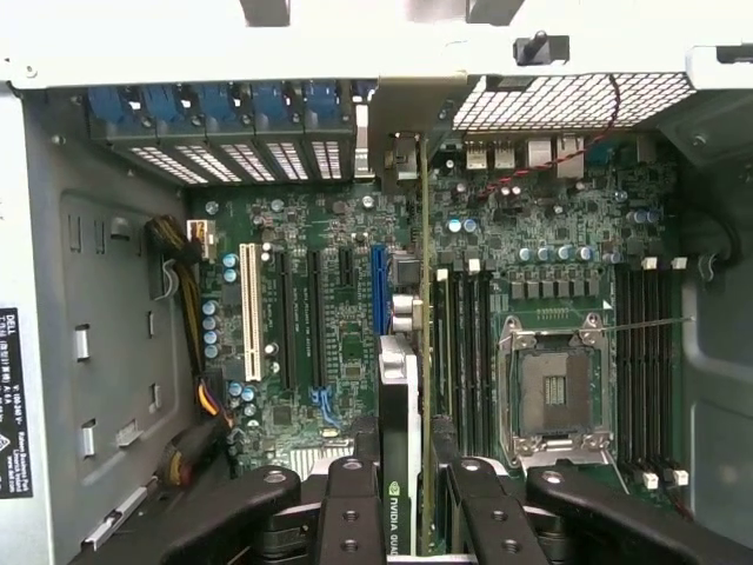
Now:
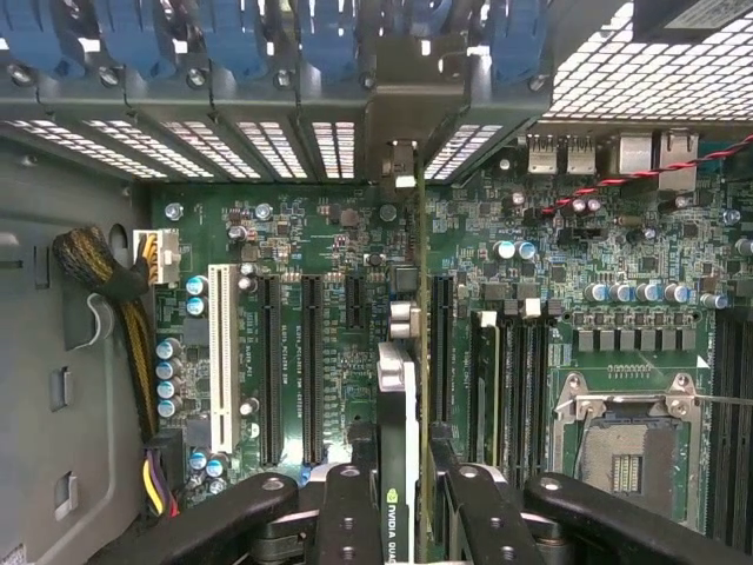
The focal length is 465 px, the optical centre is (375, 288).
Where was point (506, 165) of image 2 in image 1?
[451, 164]
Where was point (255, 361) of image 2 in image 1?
[275, 316]
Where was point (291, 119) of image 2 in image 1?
[299, 141]
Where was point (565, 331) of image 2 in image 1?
[503, 285]
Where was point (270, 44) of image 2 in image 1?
[287, 99]
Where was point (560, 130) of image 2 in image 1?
[486, 138]
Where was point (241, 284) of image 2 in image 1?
[263, 258]
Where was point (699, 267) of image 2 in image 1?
[600, 234]
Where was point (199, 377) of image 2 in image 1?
[233, 328]
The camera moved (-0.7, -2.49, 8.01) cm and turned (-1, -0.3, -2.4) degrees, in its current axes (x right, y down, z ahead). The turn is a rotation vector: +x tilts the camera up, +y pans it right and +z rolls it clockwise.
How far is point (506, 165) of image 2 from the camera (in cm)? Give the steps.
Match in image 1: (451, 164)
Lens distortion: small
Corrected for the turn = (451, 164) rotated by (1, 0.3, 2.4) degrees = (459, 159)
Parallax in x = 459 - 506 = -47 px
Pixels from centre = 459 - 375 = 84 px
Depth = (focal length × move right - pixels from centre × move ahead) / parallax = (465 × (-0.7) - 84 × 8.01) / (-47) = (-325.5 - 672.84) / (-47) = -998.34 / (-47) = 21.2 cm
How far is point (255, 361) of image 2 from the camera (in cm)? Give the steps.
Match in image 1: (275, 316)
Lens distortion: small
Corrected for the turn = (275, 316) rotated by (1, 0.3, 2.4) degrees = (277, 304)
Parallax in y = 304 - 361 = -57 px
Pixels from centre = 304 - 288 = 16 px
Depth = (focal length × move down - pixels from centre × move ahead) / parallax = (465 × (-2.49) - 16 × 8.01) / (-57) = (-1157.85 - 128.16) / (-57) = -1286.01 / (-57) = 22.6 cm
